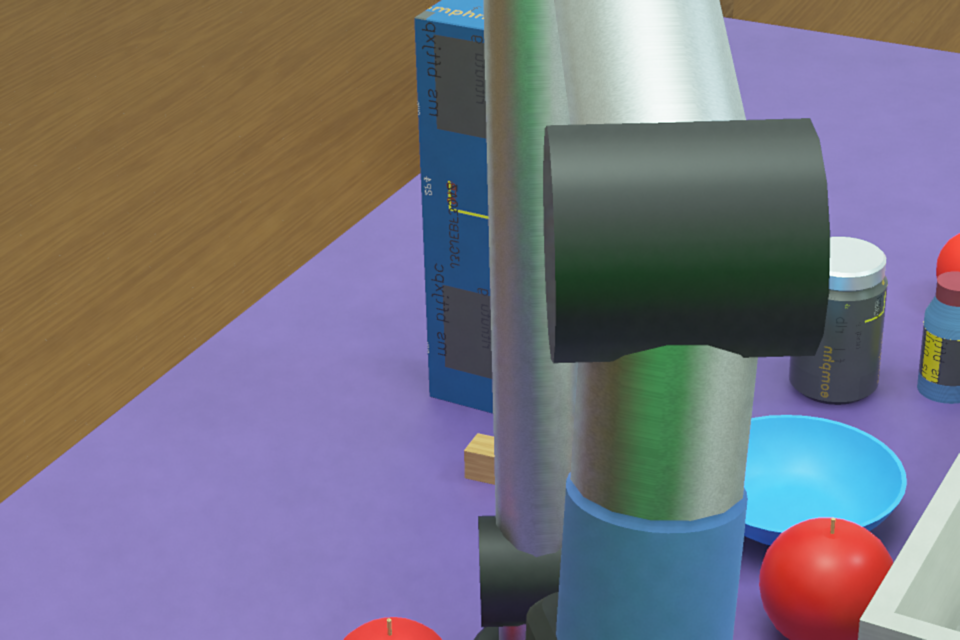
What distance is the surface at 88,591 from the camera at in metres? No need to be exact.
1.2

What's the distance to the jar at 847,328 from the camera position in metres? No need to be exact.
1.4

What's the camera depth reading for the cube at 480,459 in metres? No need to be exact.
1.3

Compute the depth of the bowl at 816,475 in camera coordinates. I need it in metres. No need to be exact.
1.3

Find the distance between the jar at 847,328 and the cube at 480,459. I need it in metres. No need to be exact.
0.3

